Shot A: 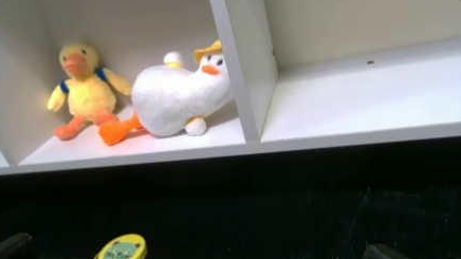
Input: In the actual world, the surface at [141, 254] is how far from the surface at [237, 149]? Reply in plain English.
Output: Close to 14 cm.
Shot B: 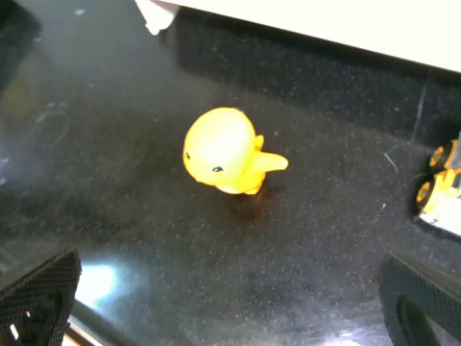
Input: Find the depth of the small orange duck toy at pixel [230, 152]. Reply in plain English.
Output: Approximately 26 cm.
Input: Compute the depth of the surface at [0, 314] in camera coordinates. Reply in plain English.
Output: Estimated at 6 cm.
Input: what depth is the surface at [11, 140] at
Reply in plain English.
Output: Maybe 45 cm.
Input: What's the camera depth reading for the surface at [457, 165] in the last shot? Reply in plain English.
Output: Its depth is about 30 cm.
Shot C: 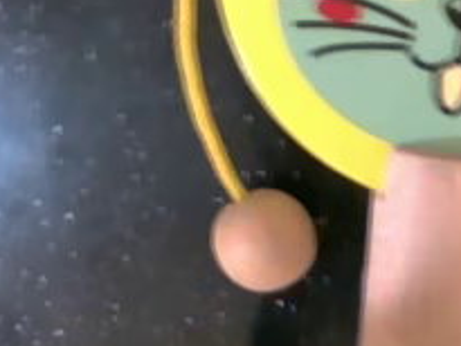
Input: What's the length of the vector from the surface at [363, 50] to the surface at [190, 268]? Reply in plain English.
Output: About 4 cm.
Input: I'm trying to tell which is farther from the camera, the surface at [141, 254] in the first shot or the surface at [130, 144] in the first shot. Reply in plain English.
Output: The surface at [130, 144] in the first shot is further away.
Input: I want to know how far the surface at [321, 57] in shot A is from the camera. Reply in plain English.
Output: Somewhere near 47 cm.
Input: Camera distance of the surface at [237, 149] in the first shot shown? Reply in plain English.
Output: 33 cm from the camera.
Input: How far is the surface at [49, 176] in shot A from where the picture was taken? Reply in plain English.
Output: About 58 cm from the camera.
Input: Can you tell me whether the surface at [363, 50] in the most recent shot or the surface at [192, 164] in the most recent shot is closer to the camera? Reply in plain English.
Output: The surface at [363, 50] in the most recent shot, it seems.
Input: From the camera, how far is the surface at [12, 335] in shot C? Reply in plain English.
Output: It's about 10 cm away.
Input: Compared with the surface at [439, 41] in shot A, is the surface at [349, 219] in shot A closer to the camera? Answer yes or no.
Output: Yes
